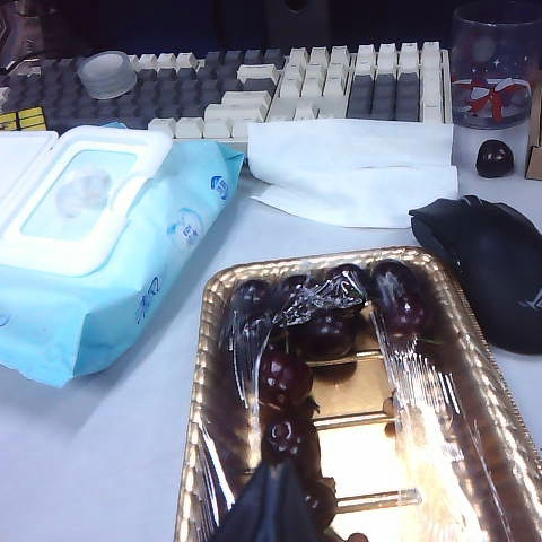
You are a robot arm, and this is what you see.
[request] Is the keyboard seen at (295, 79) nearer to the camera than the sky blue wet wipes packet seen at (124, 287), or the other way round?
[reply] I'd say the sky blue wet wipes packet.
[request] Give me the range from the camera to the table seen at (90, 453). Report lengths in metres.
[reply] About 0.240 m from the camera.
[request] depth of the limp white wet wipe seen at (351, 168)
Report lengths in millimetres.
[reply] Its depth is about 383 mm.
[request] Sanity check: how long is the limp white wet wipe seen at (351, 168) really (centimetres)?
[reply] Looks like 15.4 cm.
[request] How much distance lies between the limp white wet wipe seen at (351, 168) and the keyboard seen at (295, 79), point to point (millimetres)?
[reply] Somewhere around 124 mm.
